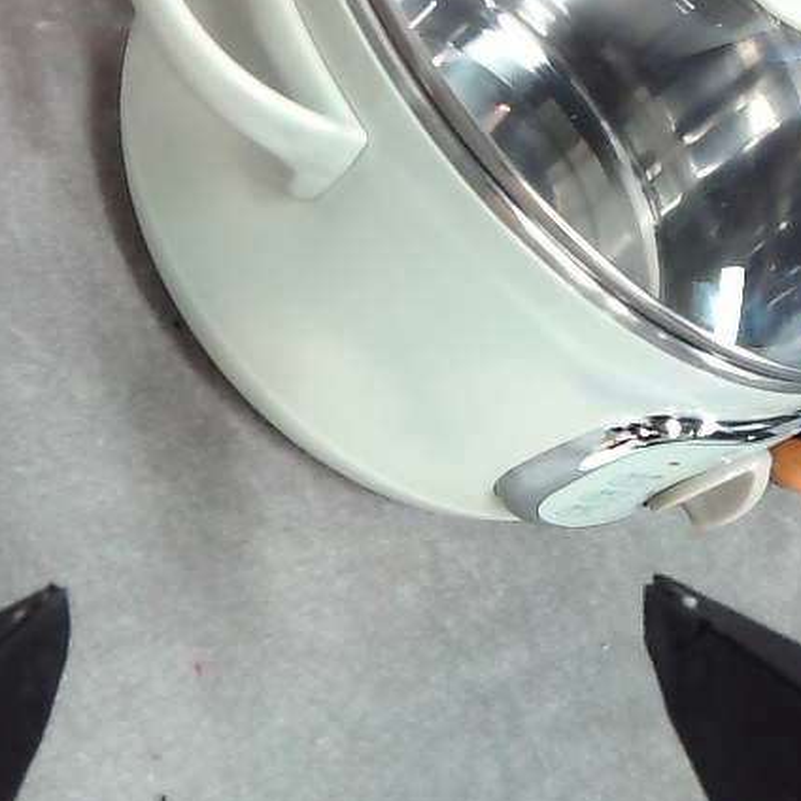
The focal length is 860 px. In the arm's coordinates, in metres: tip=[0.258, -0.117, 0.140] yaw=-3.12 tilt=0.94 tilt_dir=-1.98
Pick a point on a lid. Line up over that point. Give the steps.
Lid: at (707, 159)
Going straight down, the gripper lands at: (119, 725)
Gap right in the picture ≈ 0.177 m
Gap up in the picture ≈ 0.207 m
Picture right, in the arm's axes = (cos(yaw), sin(yaw)) = (cos(-3.12), sin(-3.12)) = (-1.000, -0.022)
Picture up, in the arm's axes = (-sin(yaw), cos(yaw)) = (0.022, -1.000)
Move = gap right · picture right + gap up · picture up = 0.177 · (-1.000, -0.022) + 0.207 · (0.022, -1.000) = (-0.172, -0.211) m
Target = tip + move = (0.258, -0.117) + (-0.172, -0.211) = (0.086, -0.328) m
Length of the move = √((-0.172)² + (-0.211)²) = 0.272 m
Lined up before the move (within 0.02 m)? 0.272 ≥ 0.02, so no
